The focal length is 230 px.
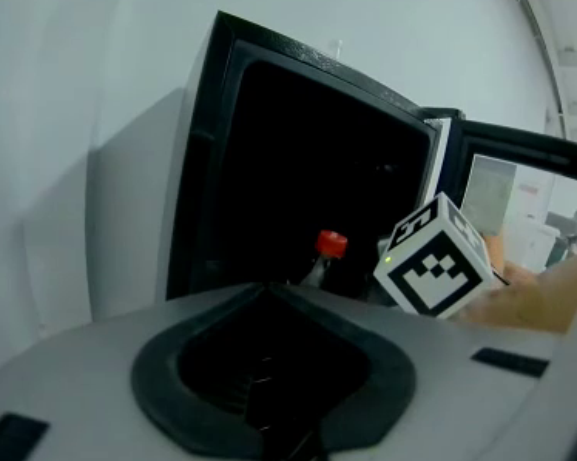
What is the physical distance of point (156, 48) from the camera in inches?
13.73

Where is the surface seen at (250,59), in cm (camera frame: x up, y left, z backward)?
(14.6, 3.0, -16.2)

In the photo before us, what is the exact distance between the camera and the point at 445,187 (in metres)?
0.332

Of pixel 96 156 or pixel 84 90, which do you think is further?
pixel 96 156

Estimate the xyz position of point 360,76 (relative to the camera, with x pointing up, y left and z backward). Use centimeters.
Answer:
(17.2, -8.9, -22.7)

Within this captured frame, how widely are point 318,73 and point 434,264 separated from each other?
0.657ft

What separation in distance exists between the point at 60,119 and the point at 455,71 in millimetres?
1427

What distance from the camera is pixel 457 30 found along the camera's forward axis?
724 mm

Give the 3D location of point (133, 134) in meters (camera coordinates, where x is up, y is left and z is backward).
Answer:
(0.197, 0.340, -0.411)

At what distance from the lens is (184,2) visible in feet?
1.055

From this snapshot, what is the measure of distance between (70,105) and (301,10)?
1.984 ft

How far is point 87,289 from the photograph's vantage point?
444 mm

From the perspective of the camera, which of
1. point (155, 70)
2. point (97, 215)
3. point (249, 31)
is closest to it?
point (249, 31)

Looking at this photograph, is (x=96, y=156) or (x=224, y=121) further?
(x=96, y=156)

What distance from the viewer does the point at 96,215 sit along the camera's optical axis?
0.440m

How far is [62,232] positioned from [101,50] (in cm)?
38.7

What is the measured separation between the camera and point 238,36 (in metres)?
0.149

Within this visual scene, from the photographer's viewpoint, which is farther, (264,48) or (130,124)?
(130,124)

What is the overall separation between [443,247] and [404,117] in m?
0.223

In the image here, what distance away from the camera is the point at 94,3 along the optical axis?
0.211 meters

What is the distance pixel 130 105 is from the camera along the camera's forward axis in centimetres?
38.1

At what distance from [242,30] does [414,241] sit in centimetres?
22.1

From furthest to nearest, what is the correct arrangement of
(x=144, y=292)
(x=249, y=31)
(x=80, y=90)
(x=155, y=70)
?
1. (x=144, y=292)
2. (x=155, y=70)
3. (x=80, y=90)
4. (x=249, y=31)
